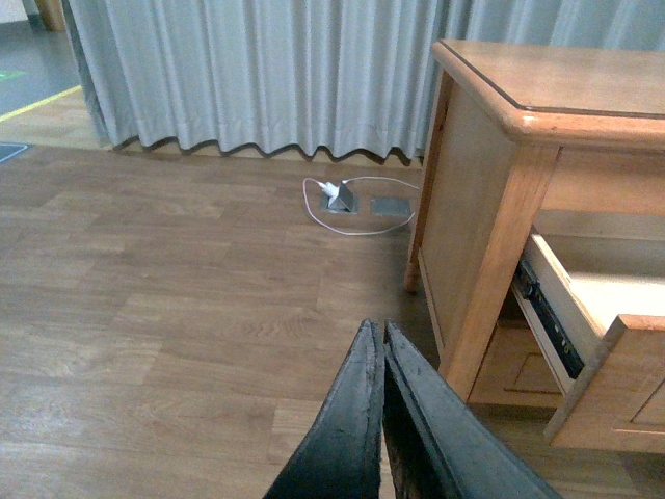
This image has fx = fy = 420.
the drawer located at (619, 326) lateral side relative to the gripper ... Right.
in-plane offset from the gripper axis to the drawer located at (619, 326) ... 0.181 m to the right, 0.106 m down.
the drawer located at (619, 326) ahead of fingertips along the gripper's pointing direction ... 0.133 m.
